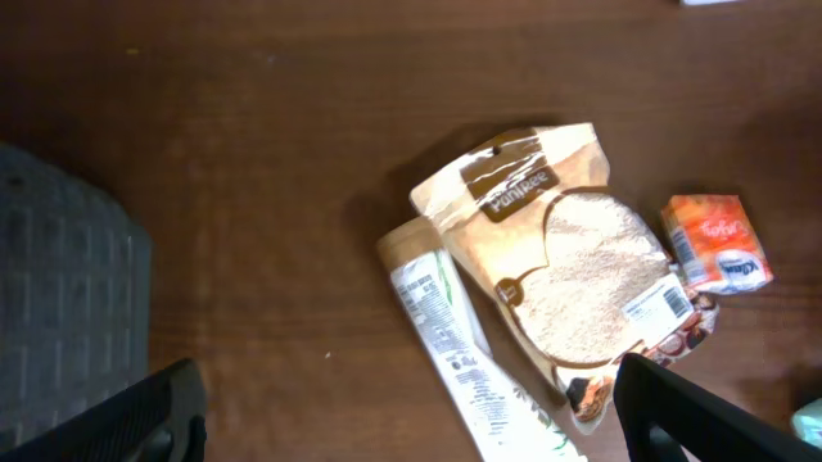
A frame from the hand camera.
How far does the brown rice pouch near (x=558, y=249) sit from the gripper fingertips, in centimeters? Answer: 26.8 centimetres
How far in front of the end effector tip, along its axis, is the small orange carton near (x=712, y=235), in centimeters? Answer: 21.3 centimetres
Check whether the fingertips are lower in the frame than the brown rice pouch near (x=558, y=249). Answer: yes
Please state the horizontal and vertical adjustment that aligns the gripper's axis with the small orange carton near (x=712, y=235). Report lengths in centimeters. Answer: 23.1 centimetres to the right, 6.9 centimetres down
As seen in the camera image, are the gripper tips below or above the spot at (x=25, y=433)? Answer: above
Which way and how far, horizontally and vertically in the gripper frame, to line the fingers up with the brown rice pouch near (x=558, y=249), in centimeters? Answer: 11.8 centimetres to the right, 8.7 centimetres down
